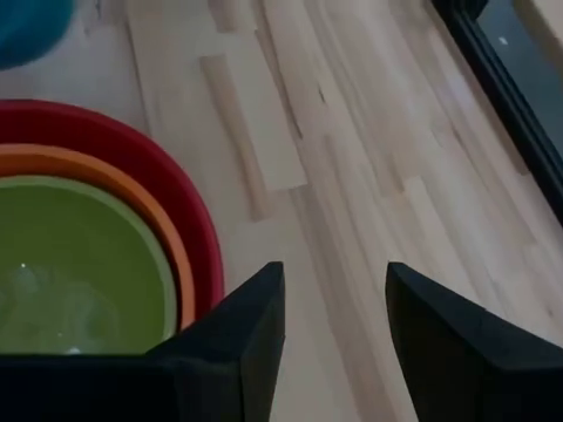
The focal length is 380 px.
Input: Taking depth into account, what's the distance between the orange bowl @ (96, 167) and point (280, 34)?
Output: Approx. 293 millimeters.
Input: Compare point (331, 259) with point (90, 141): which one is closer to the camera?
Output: Point (90, 141).
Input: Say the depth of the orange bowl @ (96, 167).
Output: Approx. 254 millimeters.
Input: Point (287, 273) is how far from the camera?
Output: Approx. 341 millimeters.
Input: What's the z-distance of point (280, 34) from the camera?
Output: Approx. 450 millimeters.
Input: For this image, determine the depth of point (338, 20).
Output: Approx. 470 millimeters.
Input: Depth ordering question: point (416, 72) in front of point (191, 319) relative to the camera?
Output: No.
